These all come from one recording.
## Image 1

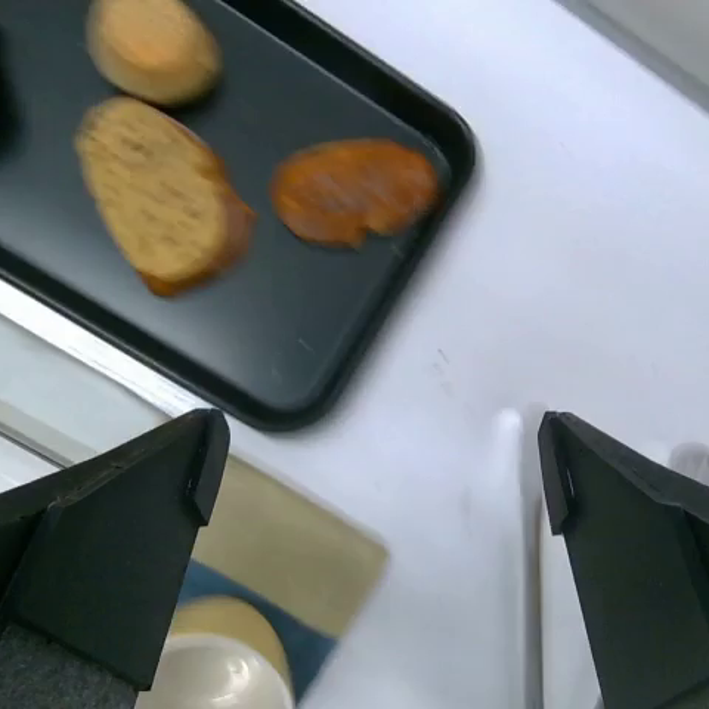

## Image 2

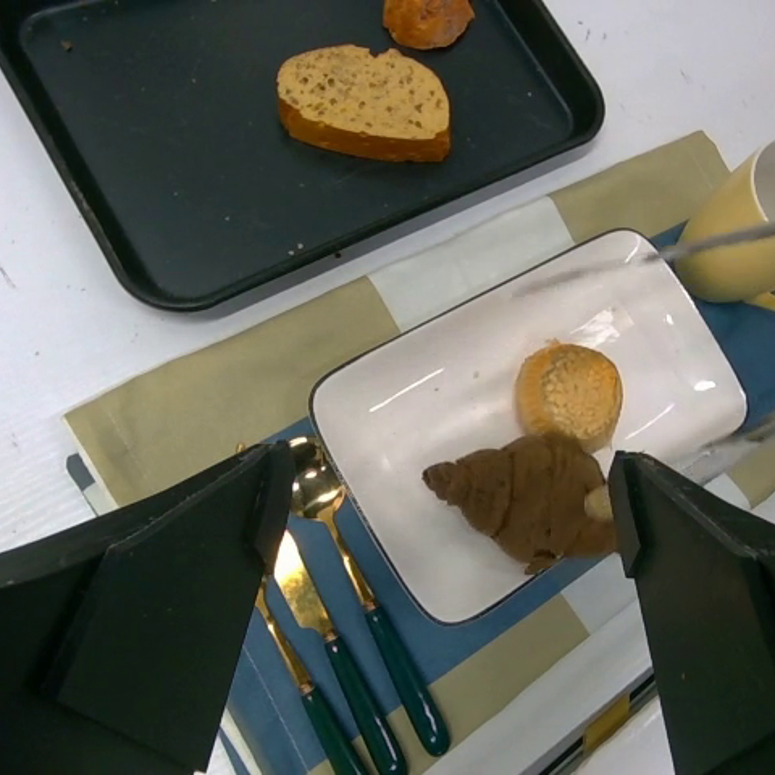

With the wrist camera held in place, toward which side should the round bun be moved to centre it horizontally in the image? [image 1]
Right.
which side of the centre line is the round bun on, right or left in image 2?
Right.
